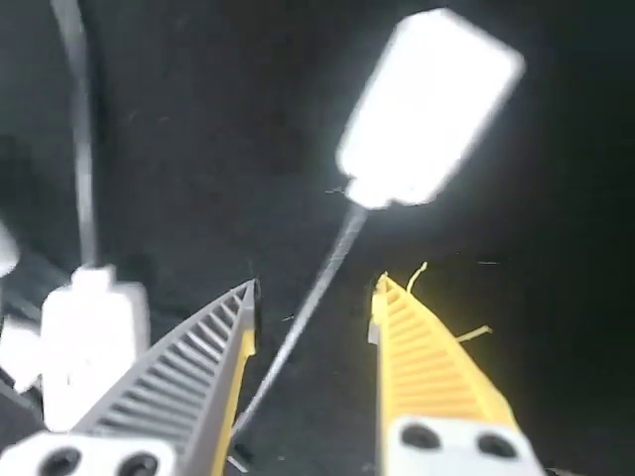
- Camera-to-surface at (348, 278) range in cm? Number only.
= 16.9
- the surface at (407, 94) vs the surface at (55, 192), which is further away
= surface at (55, 192)
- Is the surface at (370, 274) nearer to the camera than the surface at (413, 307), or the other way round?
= surface at (413, 307)
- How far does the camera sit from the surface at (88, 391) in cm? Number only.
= 15.8
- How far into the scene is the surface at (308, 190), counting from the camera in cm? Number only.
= 16.1
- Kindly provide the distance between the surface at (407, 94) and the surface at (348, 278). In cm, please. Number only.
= 6.9
